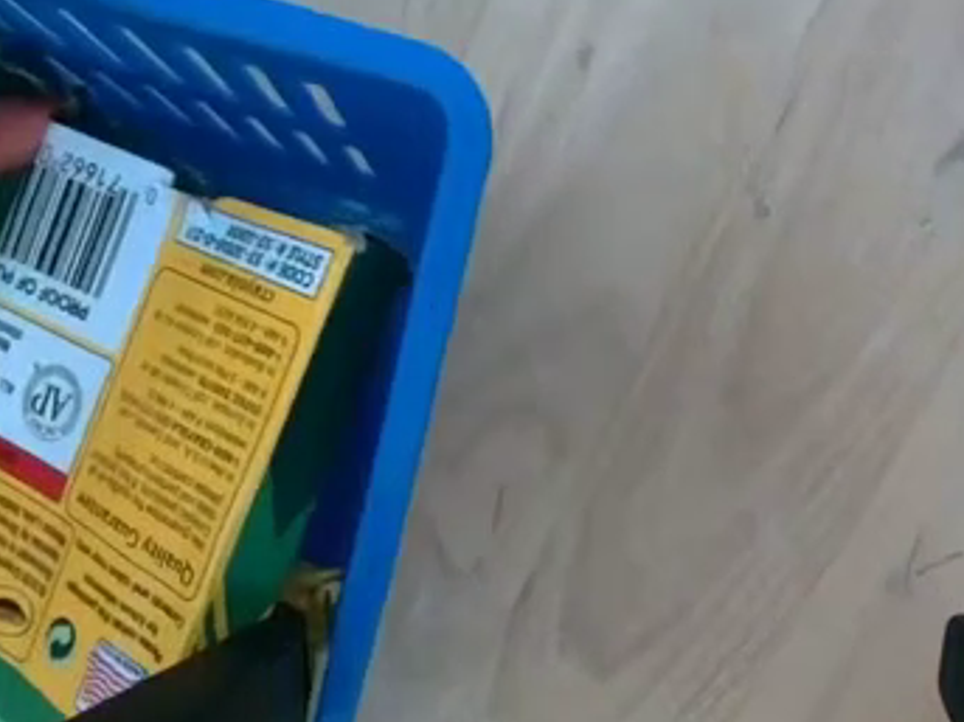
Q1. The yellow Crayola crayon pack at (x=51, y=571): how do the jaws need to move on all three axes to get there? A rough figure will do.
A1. Measured from the fingertips in the gripper frame, the yellow Crayola crayon pack at (x=51, y=571) lies 7 cm to the left, 1 cm up and 0 cm forward.

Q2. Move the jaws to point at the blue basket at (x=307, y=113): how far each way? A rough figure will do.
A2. You point straight at the blue basket after moving 4 cm to the left and 6 cm up.

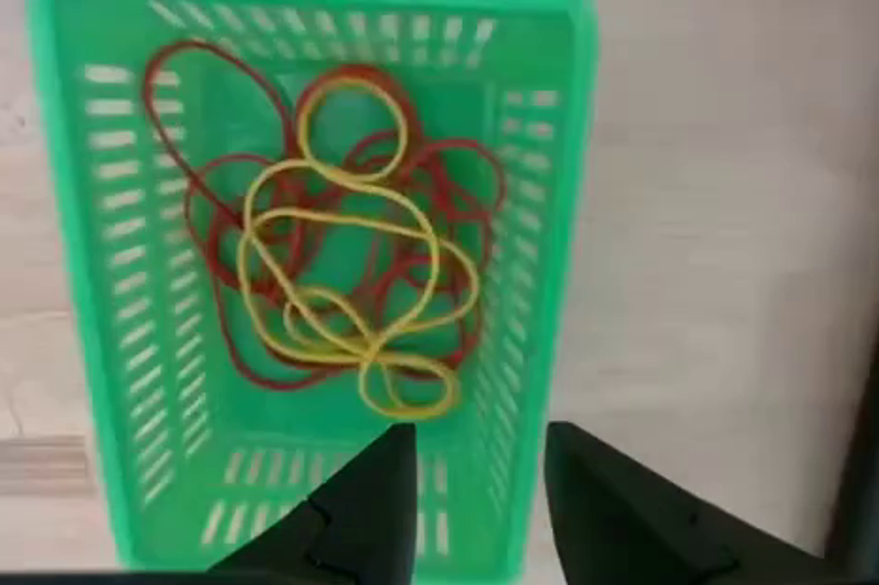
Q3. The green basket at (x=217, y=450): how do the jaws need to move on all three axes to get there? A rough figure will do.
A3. Measured from the fingertips in the gripper frame, the green basket lies 8 cm to the left, 5 cm down and 9 cm forward.

